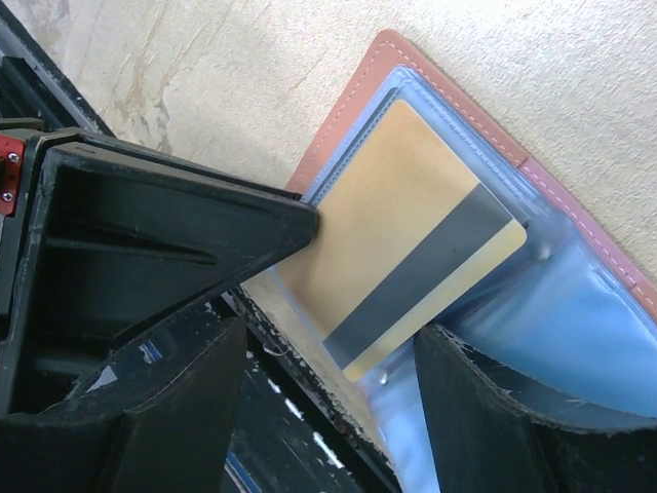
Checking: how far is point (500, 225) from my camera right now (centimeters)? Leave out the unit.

11.9

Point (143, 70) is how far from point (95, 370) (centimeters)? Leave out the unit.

15.6

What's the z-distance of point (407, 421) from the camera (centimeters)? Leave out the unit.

15.2

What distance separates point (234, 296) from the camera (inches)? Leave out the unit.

8.4

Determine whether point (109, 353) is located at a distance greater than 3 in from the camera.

yes

